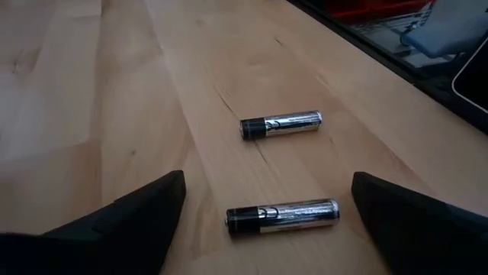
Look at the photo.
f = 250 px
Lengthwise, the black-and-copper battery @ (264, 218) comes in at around 4.4 cm.
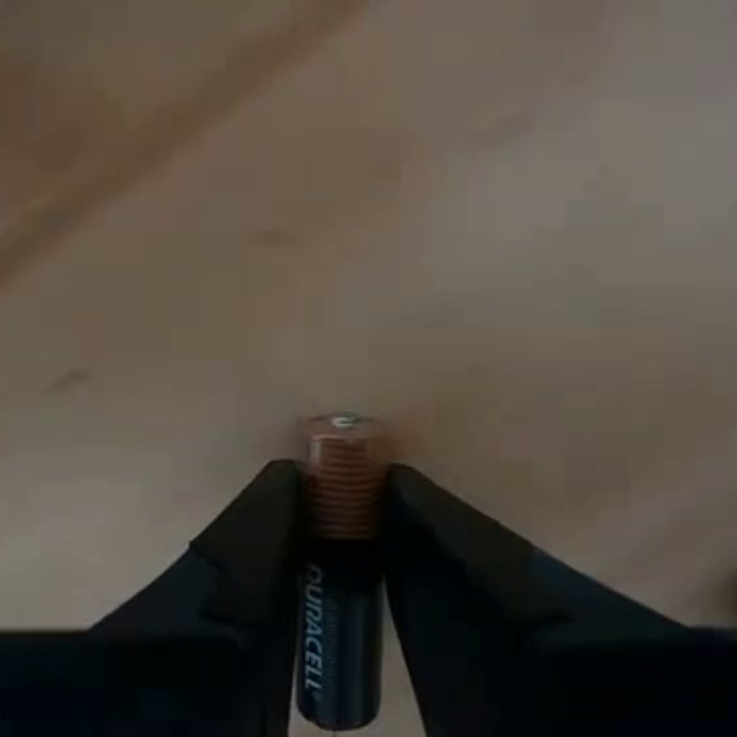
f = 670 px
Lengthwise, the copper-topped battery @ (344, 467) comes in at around 1.9 cm.
